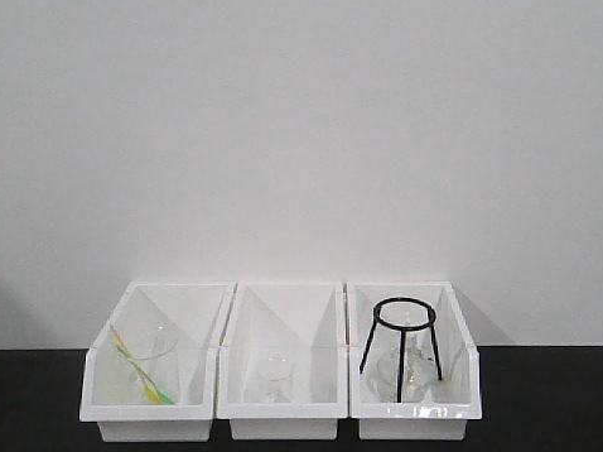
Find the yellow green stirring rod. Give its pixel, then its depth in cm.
(150, 390), 83.7 cm
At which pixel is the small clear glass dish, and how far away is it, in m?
(273, 375), 0.874 m
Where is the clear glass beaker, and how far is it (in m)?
(153, 345), 0.925 m
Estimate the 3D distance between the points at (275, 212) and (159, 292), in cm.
20.9
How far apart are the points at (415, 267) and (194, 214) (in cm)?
32.5
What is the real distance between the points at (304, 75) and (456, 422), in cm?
47.2
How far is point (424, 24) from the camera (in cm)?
77.2
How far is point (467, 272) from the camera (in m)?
0.91
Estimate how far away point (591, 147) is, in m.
0.84
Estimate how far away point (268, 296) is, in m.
0.91
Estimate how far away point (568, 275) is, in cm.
92.3
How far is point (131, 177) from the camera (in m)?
0.85
